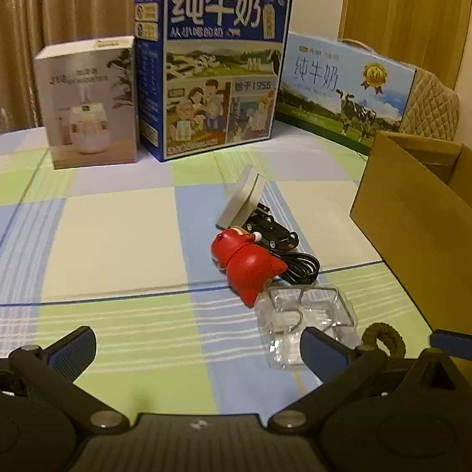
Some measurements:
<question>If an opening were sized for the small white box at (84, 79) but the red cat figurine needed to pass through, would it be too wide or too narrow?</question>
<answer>too wide</answer>
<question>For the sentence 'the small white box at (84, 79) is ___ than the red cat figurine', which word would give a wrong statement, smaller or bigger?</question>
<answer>smaller</answer>
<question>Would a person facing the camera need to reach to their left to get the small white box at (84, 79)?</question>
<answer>no</answer>
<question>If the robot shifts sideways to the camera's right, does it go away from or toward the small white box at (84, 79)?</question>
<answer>away from</answer>
